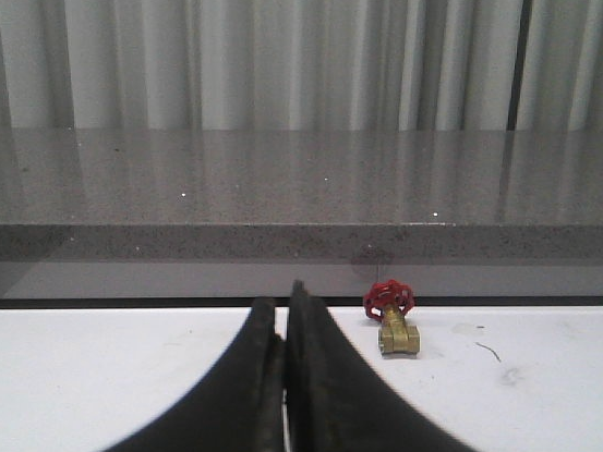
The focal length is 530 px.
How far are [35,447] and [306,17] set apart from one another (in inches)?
37.03

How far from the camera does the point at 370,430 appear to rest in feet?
0.230

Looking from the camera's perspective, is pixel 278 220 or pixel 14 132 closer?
pixel 278 220

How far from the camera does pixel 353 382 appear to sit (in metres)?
0.085

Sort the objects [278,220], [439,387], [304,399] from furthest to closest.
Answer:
[278,220] > [439,387] > [304,399]

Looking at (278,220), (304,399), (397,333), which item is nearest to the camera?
(304,399)

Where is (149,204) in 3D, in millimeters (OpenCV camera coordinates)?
(-179, -26, 627)

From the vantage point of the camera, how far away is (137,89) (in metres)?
1.135

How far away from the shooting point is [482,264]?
58.4cm

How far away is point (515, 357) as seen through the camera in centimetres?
49.5

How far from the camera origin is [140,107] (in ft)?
3.767

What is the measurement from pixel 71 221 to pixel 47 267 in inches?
2.25

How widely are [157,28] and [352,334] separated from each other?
0.835 meters

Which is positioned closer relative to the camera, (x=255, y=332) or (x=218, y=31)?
(x=255, y=332)

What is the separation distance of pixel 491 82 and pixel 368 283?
746 mm

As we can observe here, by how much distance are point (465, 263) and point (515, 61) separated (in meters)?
0.735

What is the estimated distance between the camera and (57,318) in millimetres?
555

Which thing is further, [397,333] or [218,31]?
[218,31]

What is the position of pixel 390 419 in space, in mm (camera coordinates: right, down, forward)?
(12, 26, 74)

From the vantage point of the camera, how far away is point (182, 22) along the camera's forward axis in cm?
112.0

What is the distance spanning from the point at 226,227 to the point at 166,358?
147 millimetres

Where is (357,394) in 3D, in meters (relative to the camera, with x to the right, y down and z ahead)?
(0.008, 0.025, 0.080)

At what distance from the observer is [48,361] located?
0.482 metres
